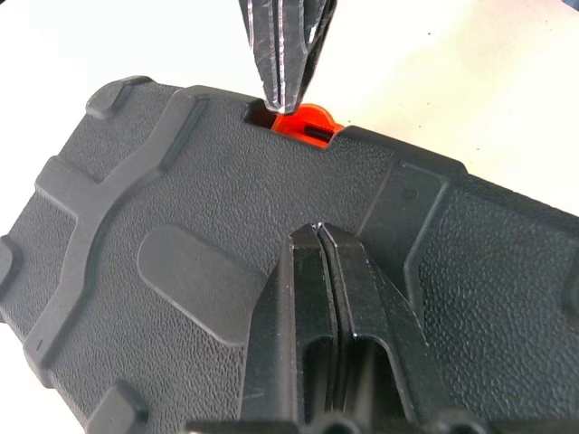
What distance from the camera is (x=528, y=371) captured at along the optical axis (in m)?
0.08

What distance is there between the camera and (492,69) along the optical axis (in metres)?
0.15

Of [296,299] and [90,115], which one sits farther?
[90,115]

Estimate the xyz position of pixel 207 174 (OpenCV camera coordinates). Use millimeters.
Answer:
(-29, -17, 131)

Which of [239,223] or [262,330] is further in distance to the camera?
[239,223]

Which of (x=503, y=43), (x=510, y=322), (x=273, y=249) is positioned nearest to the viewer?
(x=510, y=322)

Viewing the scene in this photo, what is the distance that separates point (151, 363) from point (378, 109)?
14.2cm

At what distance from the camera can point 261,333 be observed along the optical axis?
6.2 centimetres

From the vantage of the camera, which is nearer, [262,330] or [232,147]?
[262,330]

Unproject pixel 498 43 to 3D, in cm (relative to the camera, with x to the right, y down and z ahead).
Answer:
(9.5, -7.9, 15.8)

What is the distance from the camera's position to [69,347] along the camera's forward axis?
129 mm

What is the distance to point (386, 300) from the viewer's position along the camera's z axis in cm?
6.7

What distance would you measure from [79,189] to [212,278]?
8.5 centimetres

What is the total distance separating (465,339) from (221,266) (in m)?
0.07

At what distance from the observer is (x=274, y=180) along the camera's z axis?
0.387 feet

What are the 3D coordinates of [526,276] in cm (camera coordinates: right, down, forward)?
(5.9, 1.4, 8.8)

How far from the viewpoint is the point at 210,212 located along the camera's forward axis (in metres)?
0.12

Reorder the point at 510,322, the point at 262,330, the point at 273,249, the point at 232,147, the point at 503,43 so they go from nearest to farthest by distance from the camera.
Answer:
1. the point at 262,330
2. the point at 510,322
3. the point at 273,249
4. the point at 232,147
5. the point at 503,43

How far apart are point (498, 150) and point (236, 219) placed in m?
0.11

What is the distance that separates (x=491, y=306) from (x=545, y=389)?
0.02 metres

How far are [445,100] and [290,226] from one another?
0.10m

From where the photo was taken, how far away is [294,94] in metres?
0.11

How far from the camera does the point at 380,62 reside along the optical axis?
6.97 inches
